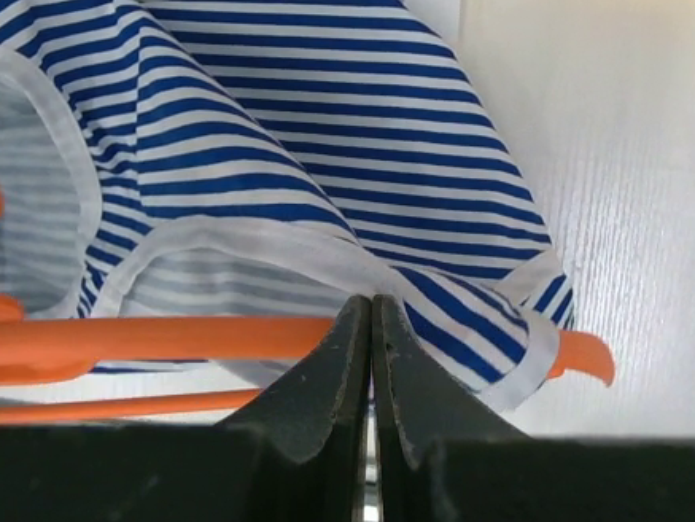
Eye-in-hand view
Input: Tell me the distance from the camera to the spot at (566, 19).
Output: Maybe 307 mm.
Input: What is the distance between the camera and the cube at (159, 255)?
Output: I don't see the cube anywhere in the frame.
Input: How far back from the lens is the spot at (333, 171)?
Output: 292 mm, roughly.
